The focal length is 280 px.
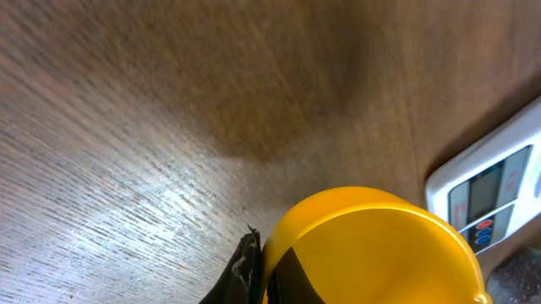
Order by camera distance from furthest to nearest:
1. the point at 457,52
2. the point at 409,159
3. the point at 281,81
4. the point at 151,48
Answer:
the point at 409,159, the point at 457,52, the point at 281,81, the point at 151,48

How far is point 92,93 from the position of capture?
2.94 inches

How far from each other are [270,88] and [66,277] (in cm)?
10.5

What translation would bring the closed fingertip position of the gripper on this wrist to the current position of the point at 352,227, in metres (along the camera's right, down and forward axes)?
(0.032, -0.005, 0.010)

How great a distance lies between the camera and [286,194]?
0.129 m

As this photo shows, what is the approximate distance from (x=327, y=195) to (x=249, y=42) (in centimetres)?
5.5

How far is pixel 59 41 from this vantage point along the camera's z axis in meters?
0.066

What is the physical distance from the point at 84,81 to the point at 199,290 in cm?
11.6

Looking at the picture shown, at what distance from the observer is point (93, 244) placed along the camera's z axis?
0.330 ft

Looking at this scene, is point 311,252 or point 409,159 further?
point 409,159

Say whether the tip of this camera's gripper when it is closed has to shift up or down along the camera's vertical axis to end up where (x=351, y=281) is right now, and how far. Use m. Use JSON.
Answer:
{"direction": "down", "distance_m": 0.020}

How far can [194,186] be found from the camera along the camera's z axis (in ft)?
0.346

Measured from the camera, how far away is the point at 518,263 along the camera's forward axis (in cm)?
40.6

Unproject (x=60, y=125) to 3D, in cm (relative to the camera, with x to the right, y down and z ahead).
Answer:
(-5.9, -0.8, 7.6)

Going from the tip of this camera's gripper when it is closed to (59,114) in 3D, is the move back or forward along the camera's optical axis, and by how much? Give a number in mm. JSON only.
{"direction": "back", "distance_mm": 21}

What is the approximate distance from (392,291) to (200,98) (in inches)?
4.22

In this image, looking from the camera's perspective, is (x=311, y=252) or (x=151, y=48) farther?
(x=311, y=252)

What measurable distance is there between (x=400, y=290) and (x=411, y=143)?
0.076m

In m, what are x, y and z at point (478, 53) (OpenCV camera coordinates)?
(0.100, -0.048, 0.131)

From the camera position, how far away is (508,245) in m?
0.370

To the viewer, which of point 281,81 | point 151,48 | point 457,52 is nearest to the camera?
point 151,48

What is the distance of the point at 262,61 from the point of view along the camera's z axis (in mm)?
90

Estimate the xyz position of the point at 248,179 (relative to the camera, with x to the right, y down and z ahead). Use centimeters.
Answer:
(-1.0, 1.1, 11.5)

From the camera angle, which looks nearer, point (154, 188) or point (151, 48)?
point (151, 48)

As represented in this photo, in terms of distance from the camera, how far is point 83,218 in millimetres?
93

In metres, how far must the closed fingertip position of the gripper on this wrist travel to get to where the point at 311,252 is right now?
0.021

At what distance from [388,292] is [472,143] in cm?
12.3
